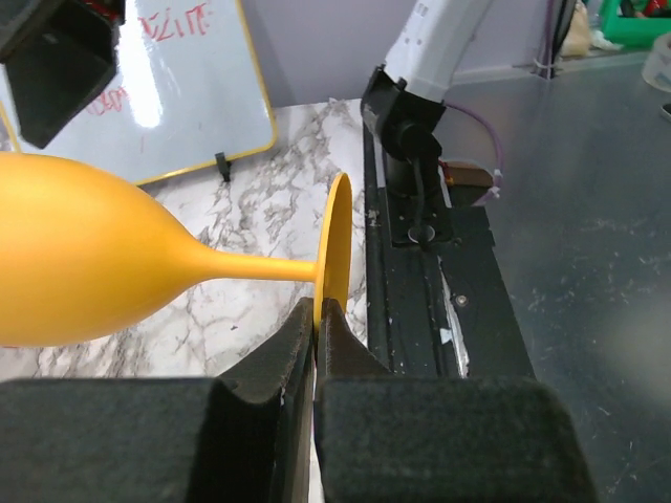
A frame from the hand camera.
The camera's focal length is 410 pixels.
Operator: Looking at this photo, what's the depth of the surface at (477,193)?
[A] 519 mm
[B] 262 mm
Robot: [A]
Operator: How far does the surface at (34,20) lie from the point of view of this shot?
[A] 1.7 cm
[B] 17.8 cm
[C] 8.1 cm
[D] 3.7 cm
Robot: [B]
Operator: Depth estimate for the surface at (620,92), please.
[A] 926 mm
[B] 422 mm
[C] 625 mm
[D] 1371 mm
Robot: [C]
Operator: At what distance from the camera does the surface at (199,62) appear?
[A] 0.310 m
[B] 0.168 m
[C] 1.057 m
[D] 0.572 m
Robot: [D]
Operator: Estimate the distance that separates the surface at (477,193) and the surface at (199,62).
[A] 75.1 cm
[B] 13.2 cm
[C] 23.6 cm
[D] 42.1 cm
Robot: [D]
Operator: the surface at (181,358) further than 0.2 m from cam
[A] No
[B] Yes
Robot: [B]
